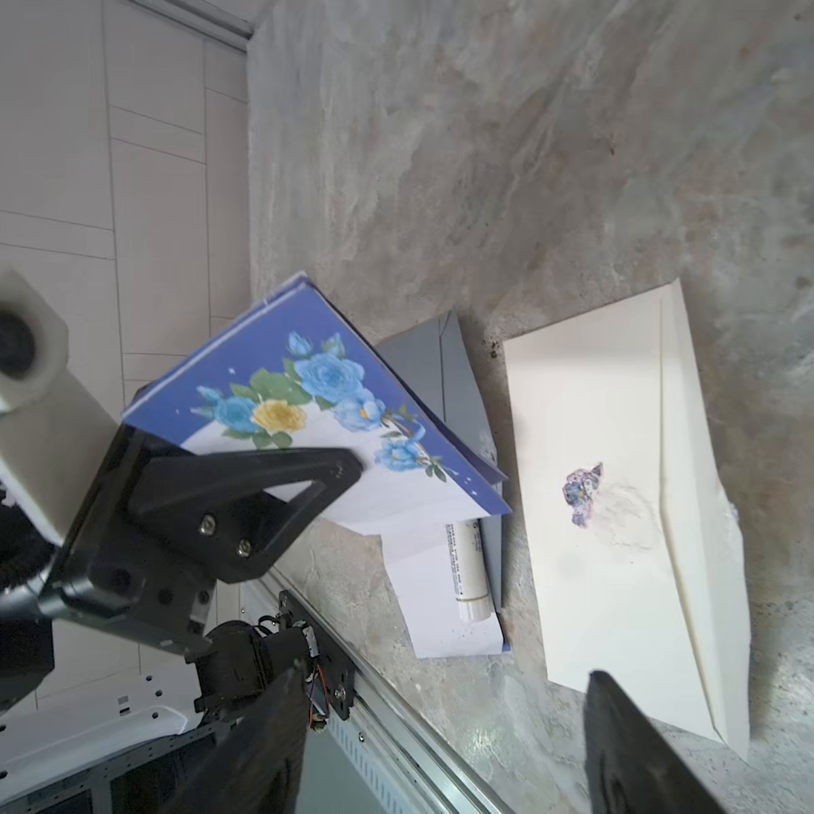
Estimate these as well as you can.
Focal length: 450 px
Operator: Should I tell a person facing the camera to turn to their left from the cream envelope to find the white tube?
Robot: no
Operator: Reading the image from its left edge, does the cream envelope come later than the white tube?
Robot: yes
